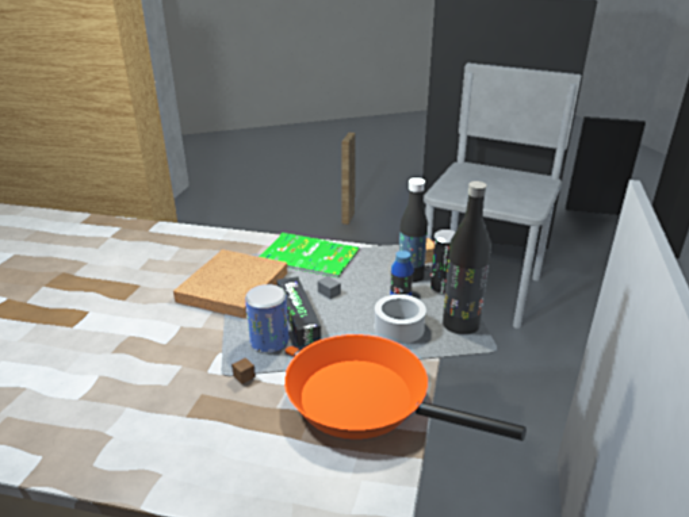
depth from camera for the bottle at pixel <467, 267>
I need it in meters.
1.11 metres from the camera.
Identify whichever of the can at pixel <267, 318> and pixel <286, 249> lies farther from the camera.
That would be pixel <286, 249>.
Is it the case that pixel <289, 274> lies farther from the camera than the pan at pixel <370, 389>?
Yes.
